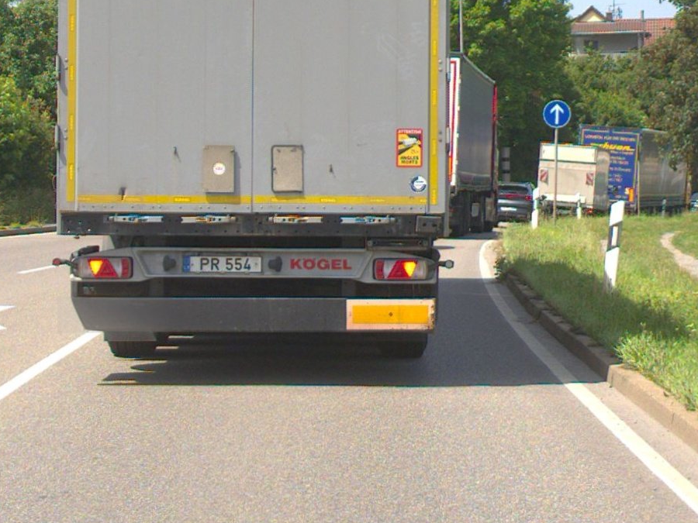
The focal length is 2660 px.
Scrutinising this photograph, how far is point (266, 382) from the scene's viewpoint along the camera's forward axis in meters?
17.8

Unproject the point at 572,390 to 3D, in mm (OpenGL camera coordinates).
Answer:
(1468, -838, -17494)

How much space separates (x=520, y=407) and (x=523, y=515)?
4832mm

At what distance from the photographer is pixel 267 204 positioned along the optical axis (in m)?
16.8

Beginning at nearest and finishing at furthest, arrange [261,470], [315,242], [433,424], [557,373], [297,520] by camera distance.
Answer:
[297,520], [261,470], [433,424], [557,373], [315,242]

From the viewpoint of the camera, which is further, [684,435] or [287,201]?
[287,201]

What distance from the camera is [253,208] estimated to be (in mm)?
16939

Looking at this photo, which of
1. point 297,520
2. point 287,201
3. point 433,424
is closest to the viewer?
point 297,520

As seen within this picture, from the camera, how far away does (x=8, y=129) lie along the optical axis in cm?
5716

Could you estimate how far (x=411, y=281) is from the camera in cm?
1704

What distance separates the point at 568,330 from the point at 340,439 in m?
9.52

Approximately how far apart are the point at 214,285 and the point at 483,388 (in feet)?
6.42

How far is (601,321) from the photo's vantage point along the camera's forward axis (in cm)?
2150

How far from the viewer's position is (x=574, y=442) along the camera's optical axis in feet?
46.9

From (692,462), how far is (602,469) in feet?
2.14

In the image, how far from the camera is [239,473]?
12815 millimetres

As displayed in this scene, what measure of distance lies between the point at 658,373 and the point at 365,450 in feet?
12.5

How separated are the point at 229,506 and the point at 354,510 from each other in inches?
21.2

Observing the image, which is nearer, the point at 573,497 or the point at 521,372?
the point at 573,497

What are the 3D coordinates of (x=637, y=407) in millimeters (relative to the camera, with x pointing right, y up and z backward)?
(1762, -888, -16249)

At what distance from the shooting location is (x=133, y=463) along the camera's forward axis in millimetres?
13284

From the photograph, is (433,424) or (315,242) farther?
(315,242)

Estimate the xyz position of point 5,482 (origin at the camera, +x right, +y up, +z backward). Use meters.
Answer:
(-1.60, -1.03, -12.45)
